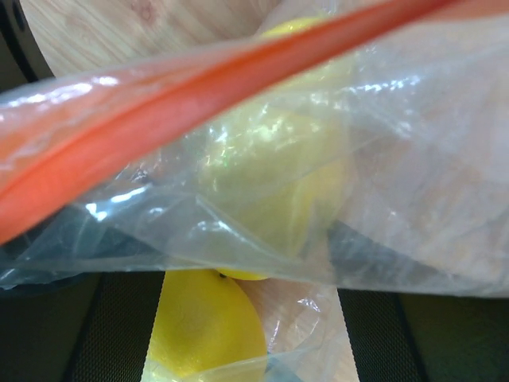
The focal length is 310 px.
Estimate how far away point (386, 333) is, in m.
0.087
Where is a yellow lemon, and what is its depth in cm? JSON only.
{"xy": [207, 325], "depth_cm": 14.8}
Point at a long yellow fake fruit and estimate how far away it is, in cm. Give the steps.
Pixel: (266, 145)
Endpoints: (270, 247), (277, 85)
Size in the image = sqrt((277 - 270)^2 + (247 - 85)^2) = 162 px
Actual size: about 8.8 cm
Distance = focal length * actual size / size in the image = 310 * 8.8 / 162 = 16.8 cm
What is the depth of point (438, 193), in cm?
15.1
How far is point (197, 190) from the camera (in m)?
0.165
